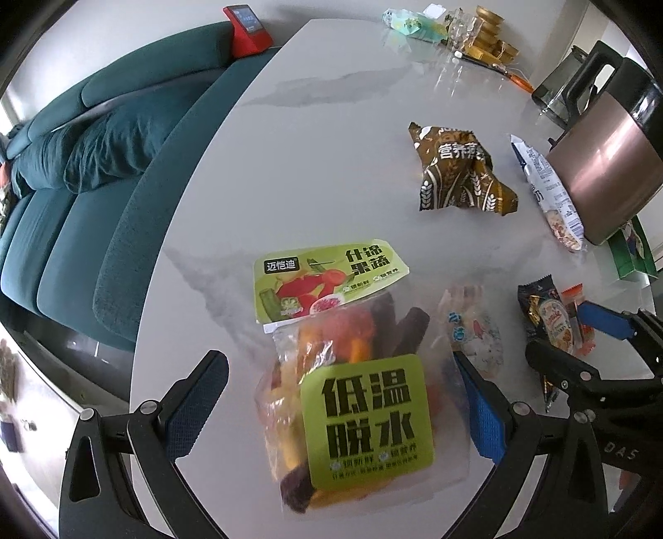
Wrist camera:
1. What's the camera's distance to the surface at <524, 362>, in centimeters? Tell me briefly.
The distance between the lens and the surface at <524, 362> is 13.2 cm.
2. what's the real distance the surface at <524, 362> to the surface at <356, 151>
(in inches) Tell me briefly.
The estimated distance from the surface at <356, 151> to the surface at <524, 362> is 8.0 in.
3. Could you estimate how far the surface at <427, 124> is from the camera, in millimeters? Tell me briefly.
The distance from the camera to the surface at <427, 124> is 213 mm.
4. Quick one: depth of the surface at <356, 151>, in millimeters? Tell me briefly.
Looking through the camera, the surface at <356, 151> is about 183 mm away.
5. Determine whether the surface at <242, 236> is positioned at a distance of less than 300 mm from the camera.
yes
